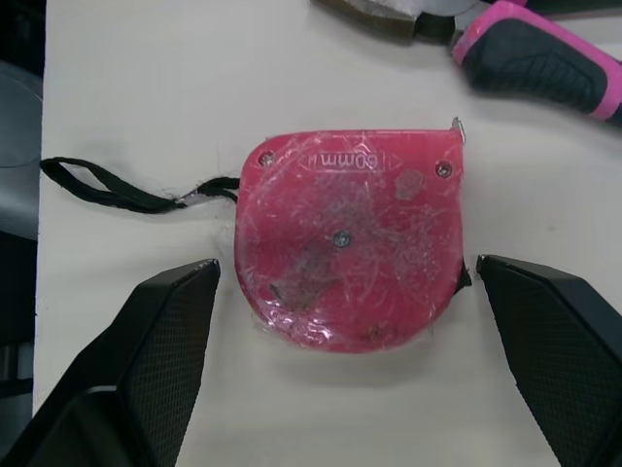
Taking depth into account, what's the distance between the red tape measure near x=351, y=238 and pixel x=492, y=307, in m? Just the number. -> 0.041
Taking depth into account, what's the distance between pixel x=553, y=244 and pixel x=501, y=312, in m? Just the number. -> 0.029
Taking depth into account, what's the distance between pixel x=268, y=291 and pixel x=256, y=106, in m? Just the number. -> 0.060
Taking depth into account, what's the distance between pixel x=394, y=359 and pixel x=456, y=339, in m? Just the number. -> 0.017
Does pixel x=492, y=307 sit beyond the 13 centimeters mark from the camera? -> No
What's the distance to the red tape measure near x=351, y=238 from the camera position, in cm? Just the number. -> 9.2
